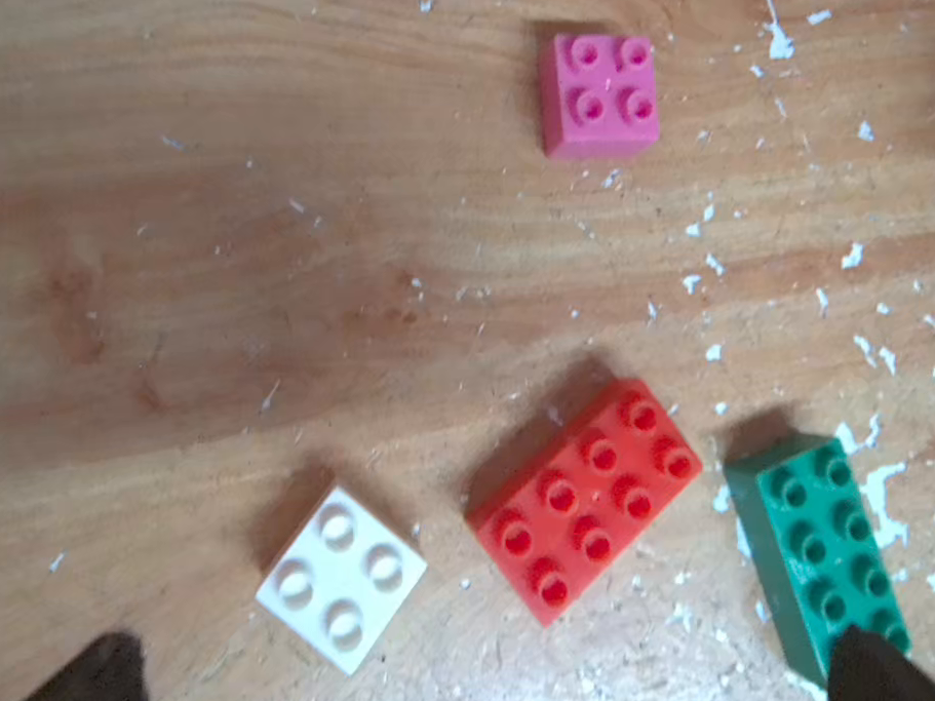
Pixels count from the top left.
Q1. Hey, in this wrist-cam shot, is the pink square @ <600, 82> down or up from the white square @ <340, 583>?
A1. up

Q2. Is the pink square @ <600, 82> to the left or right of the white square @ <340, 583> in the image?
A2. right

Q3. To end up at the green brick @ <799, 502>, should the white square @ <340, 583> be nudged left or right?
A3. right

